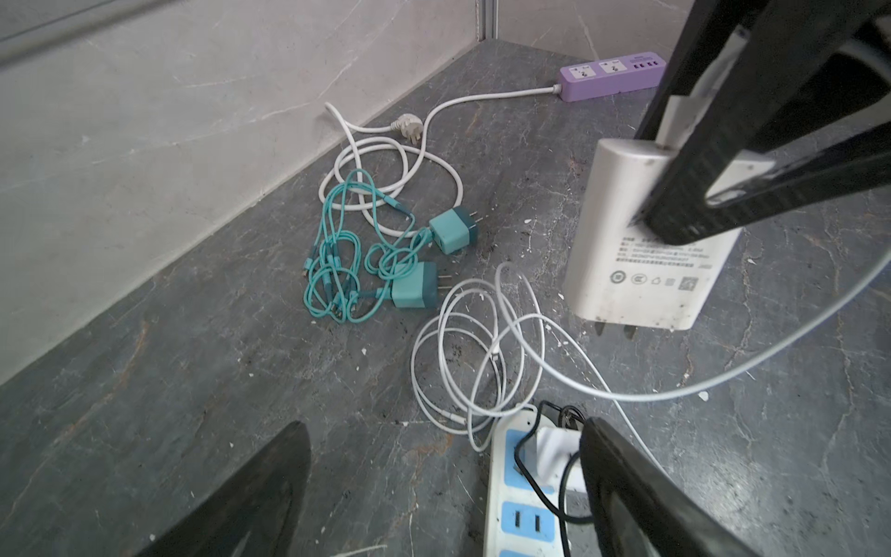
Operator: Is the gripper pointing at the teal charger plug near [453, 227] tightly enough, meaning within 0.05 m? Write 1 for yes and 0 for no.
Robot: 1
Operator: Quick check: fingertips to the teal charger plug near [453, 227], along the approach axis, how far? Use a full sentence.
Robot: Counting only the direction the gripper points, the teal charger plug near [453, 227] is ahead of the jaw tips by 0.273 m.
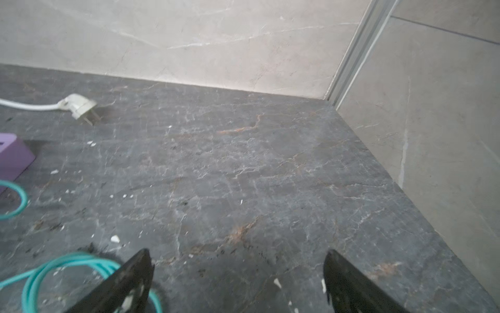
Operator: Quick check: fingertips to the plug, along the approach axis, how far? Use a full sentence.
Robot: Counting only the direction the gripper points, the plug is ahead of the jaw tips by 0.195 m.
